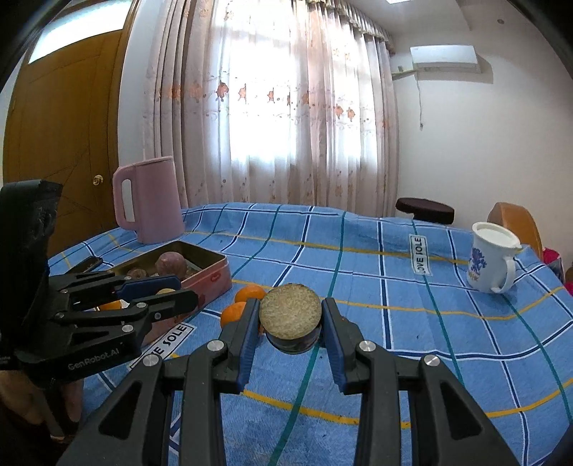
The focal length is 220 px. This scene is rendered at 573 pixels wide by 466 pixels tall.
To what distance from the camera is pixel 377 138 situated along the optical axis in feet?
6.220

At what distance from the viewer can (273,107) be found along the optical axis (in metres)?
1.225

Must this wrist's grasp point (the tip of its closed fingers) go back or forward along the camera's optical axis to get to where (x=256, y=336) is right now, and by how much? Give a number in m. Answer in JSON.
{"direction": "back", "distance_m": 0.029}

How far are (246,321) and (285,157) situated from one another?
4.791 ft

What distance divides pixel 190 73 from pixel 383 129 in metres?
1.895

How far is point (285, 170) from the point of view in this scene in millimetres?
1429

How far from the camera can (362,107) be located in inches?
67.03

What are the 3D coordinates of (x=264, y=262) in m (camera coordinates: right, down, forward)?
(-0.043, 0.028, 0.387)

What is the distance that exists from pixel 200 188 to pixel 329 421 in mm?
1202

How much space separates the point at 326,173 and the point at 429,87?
69.94 inches

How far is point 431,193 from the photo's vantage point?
204.2 centimetres

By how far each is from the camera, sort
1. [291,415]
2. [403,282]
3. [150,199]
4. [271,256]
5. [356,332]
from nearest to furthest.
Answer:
[356,332] → [291,415] → [403,282] → [271,256] → [150,199]

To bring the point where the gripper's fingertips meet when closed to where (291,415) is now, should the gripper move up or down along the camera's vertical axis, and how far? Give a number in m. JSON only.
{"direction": "down", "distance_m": 0.096}

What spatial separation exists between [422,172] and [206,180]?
222.9 cm

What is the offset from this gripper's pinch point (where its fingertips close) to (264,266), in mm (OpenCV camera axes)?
(-42, -3, 242)

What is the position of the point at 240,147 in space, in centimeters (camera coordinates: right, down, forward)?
(-29.1, -59.2, 119.1)

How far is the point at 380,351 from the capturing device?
73 millimetres

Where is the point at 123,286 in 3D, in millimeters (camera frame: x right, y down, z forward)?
(-134, 32, 138)

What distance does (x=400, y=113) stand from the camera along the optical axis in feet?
6.504

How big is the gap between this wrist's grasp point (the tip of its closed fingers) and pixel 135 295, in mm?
129

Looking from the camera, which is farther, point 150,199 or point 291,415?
point 150,199

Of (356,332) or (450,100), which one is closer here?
(356,332)

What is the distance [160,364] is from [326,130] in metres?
1.731

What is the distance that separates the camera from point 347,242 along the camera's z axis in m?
0.422

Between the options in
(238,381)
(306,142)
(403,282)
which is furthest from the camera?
(306,142)

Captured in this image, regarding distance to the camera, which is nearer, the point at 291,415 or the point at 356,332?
the point at 356,332

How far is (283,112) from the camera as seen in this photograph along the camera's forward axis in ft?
4.216
